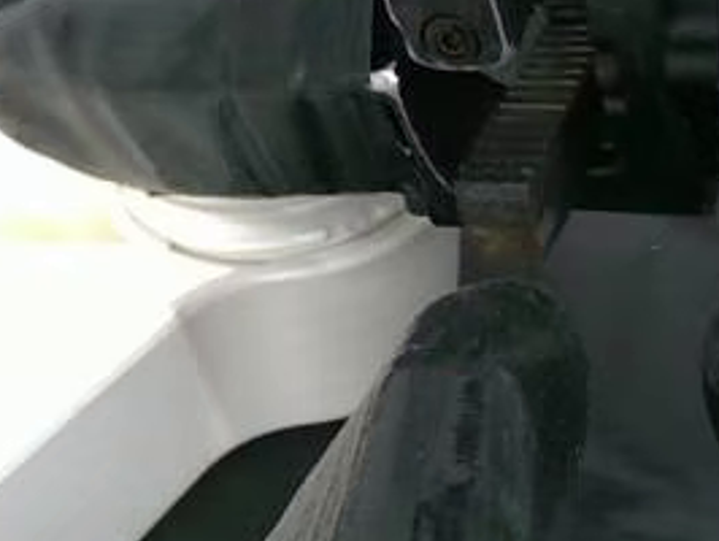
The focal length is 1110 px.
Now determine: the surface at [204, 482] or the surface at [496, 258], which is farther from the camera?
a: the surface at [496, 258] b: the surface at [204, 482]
b
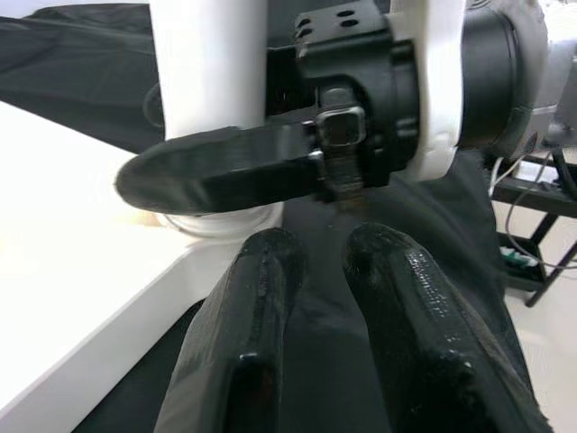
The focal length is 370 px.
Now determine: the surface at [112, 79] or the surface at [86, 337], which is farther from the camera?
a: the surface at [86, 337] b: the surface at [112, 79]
b
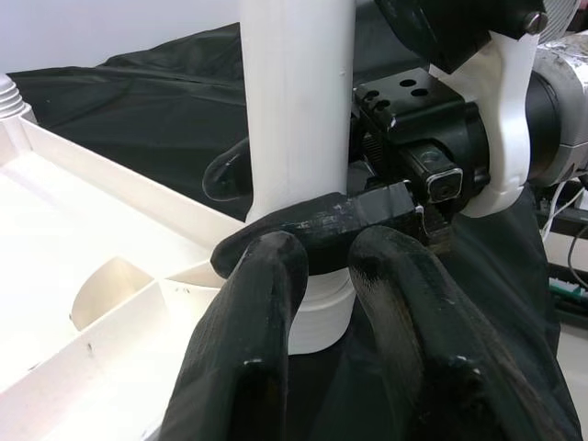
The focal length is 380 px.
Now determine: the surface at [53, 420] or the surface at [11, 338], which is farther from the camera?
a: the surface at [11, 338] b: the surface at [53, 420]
a
